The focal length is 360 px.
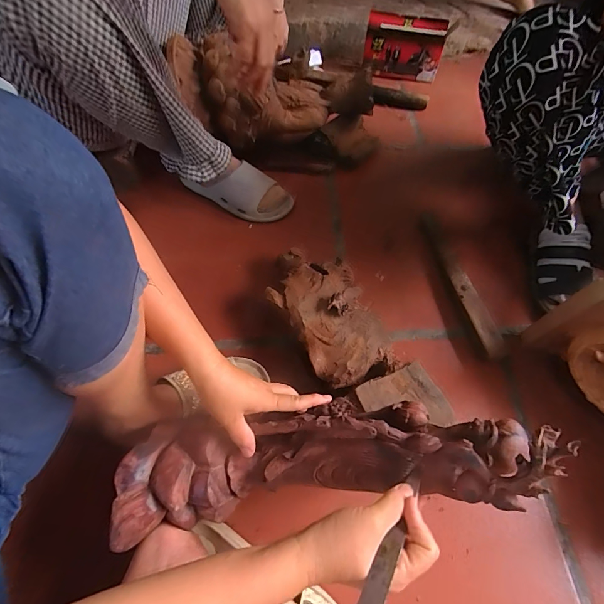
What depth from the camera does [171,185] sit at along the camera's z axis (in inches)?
30.67

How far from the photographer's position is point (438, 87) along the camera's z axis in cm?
102.0

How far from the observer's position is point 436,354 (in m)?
0.610

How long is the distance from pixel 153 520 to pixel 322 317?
12.66 inches

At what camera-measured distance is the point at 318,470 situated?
0.389 meters

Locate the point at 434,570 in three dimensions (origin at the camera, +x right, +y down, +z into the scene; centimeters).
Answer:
(17.4, 34.9, 44.2)

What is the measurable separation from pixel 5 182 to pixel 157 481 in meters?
0.314

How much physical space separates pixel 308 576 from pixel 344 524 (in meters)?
0.046

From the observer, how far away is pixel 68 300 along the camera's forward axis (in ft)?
0.718

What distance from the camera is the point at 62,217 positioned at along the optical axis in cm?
19.8

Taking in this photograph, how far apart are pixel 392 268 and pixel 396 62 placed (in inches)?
26.98

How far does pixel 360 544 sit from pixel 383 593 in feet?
0.117

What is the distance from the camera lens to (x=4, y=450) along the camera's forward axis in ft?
1.012

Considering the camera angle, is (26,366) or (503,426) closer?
(26,366)

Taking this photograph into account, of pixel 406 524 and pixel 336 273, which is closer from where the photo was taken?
pixel 406 524

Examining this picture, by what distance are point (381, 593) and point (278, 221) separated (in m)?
0.650

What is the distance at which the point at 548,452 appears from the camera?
0.289 m

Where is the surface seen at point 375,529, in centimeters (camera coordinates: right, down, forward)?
(6.2, 18.9, 28.8)

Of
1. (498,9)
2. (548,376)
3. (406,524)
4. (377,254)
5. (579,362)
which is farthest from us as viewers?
(498,9)

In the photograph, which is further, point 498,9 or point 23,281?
point 498,9

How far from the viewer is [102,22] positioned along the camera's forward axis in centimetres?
39.1

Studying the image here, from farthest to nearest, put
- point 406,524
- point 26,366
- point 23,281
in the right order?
1. point 406,524
2. point 26,366
3. point 23,281

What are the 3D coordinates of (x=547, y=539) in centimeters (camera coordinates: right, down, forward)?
(33.5, 32.3, 45.5)
